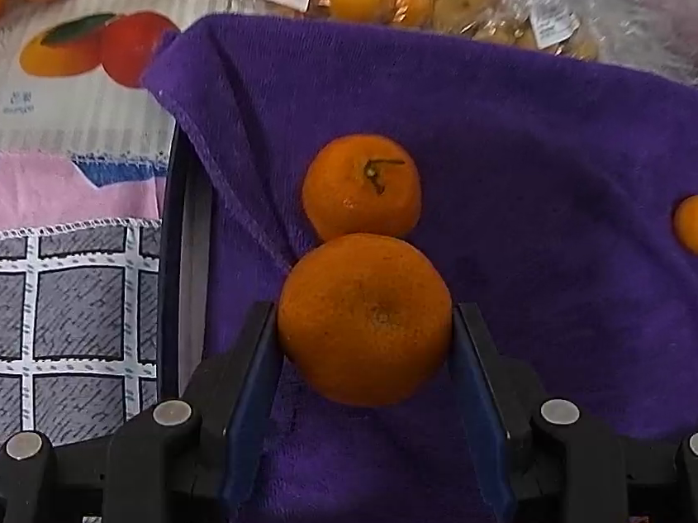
What depth does the camera see the large orange at <365, 305> at? Round it.
The image puts the large orange at <365, 305> at a depth of 10 centimetres.
Find the true width of the large orange at <365, 305>. Round it.
The real width of the large orange at <365, 305> is roughly 4 centimetres.
